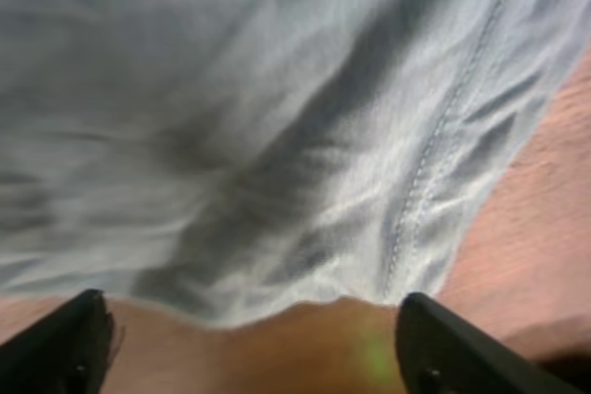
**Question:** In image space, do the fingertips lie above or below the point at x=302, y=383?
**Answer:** In the picture, the fingertips are above the point at x=302, y=383.

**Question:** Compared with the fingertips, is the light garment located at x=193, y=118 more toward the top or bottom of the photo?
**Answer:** The light garment located at x=193, y=118 is nearer the top of the photo than the fingertips.

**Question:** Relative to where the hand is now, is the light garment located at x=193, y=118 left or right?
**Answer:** Easy: left.

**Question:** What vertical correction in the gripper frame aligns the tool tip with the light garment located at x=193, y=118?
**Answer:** Move the gripper 1.5 inches up.

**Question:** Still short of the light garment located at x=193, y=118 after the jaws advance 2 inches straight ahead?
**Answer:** No

